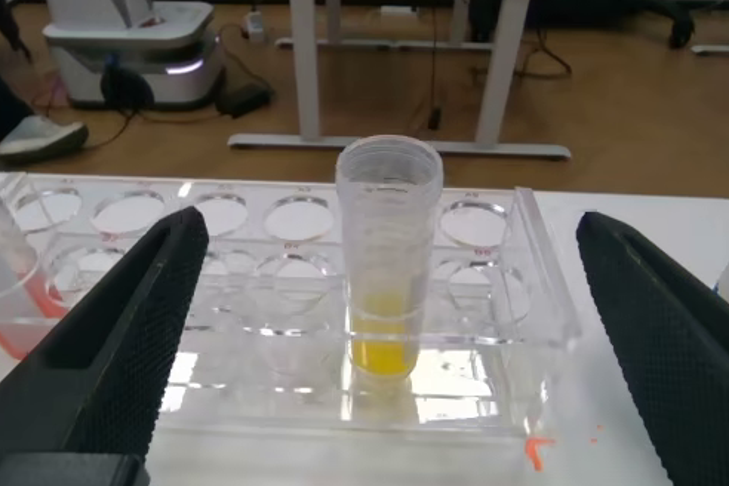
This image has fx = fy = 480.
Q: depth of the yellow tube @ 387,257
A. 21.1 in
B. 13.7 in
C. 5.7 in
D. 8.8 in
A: C. 5.7 in
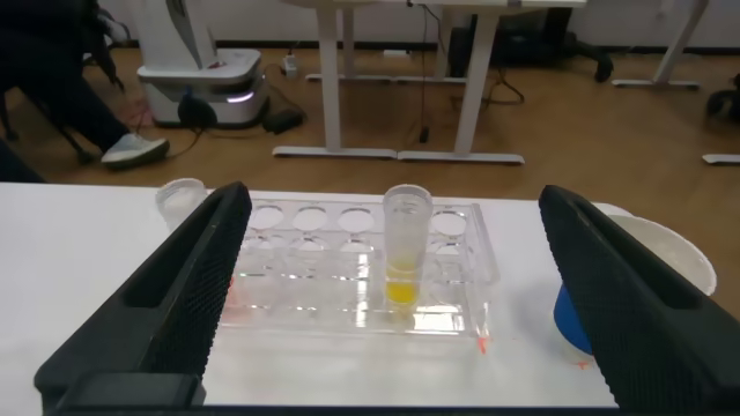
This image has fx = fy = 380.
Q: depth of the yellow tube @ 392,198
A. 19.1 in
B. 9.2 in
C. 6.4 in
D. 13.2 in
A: B. 9.2 in
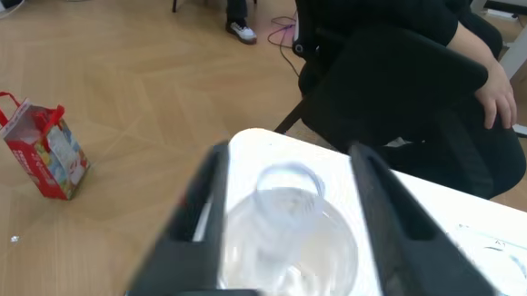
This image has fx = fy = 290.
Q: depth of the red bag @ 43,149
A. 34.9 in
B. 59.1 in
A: A. 34.9 in
